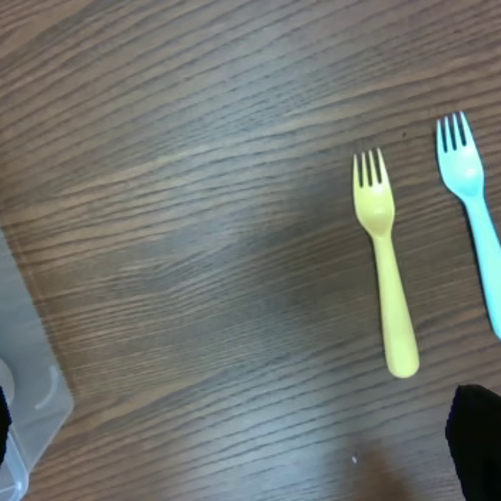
With the camera held level facing north, which way from centre lies the pale blue fork near (x=458, y=155), east or west?
Answer: east
Seen from the camera, which direction should I sweep my arm to get from the yellow fork near (x=372, y=193) over to the pale blue fork near (x=458, y=155): left or right?
Answer: right
Turned upside down, would this picture show the yellow fork near (x=372, y=193) on the gripper's left?
Answer: yes
